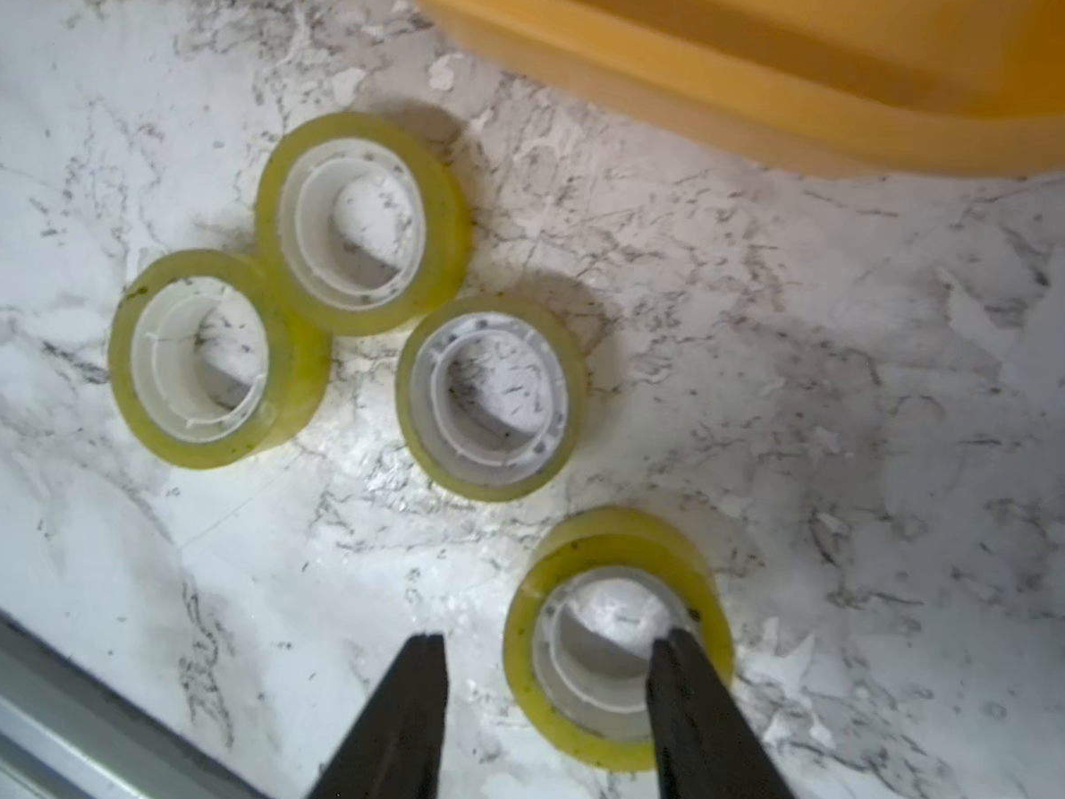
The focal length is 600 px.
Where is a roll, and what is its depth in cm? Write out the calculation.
Location: (203, 420)
Edge pixels: (135, 279), (281, 441)
Size in pixels = sqrt((281 - 135)**2 + (441 - 279)**2) = 218 px
Actual size ~ 5.0 cm
Depth = focal length * actual size / size in pixels = 600 * 5.0 / 218 = 13.8 cm
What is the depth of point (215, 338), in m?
0.160
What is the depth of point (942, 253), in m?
0.134
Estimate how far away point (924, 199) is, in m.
0.134
